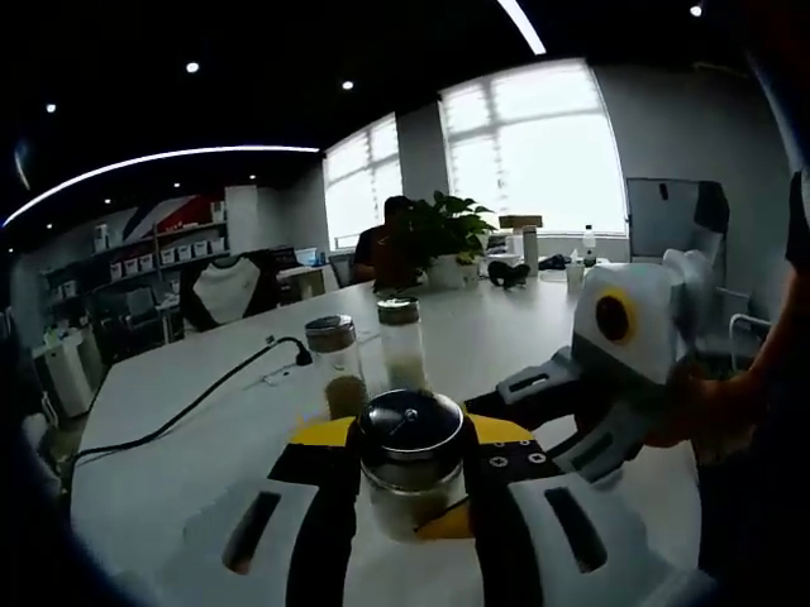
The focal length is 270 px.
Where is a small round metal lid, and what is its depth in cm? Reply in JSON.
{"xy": [398, 310], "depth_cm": 32.1}
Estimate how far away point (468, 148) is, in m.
2.392
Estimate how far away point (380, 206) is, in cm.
338.6
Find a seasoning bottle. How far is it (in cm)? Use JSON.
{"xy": [330, 334], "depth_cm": 26.0}
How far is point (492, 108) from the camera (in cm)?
207.6
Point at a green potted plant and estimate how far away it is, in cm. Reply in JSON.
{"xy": [439, 234], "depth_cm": 93.2}
